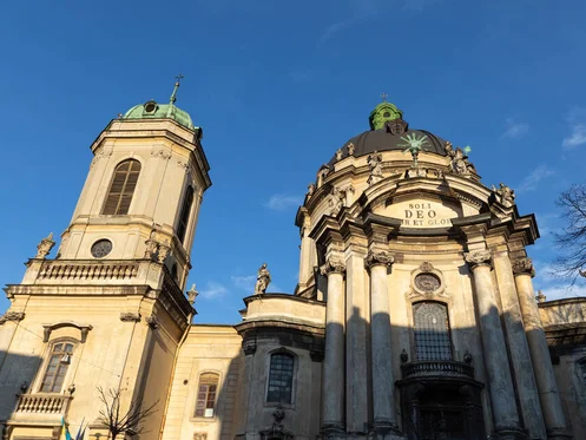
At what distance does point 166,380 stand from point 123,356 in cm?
450

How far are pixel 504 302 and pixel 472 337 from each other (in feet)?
6.34

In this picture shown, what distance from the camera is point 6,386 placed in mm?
18561

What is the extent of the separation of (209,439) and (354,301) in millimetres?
8694

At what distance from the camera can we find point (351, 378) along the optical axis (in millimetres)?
18634

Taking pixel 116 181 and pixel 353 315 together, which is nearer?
pixel 353 315

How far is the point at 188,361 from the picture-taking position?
78.7 feet

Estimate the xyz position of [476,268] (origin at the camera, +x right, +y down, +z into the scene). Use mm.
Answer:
(7776, 2043, 20872)

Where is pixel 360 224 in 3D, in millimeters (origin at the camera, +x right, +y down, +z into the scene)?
(3028, 212, 22347)

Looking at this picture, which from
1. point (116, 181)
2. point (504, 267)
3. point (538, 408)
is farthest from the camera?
point (116, 181)

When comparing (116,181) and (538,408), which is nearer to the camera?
(538,408)

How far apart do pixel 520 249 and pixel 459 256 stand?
8.63 feet

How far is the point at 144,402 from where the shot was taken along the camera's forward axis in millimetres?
19636

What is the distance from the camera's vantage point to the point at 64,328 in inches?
782

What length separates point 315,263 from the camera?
97.9 feet

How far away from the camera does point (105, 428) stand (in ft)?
56.6

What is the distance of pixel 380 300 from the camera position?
794 inches

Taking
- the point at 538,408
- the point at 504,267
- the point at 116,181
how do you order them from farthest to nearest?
the point at 116,181 > the point at 504,267 > the point at 538,408

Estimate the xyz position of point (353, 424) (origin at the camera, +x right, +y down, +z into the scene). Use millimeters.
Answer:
(2151, 7277, 17744)

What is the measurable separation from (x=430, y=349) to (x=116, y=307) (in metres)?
12.8

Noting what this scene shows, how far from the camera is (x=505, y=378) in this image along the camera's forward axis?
711 inches

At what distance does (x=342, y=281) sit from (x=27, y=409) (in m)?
12.9

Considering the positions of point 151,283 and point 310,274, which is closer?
point 151,283
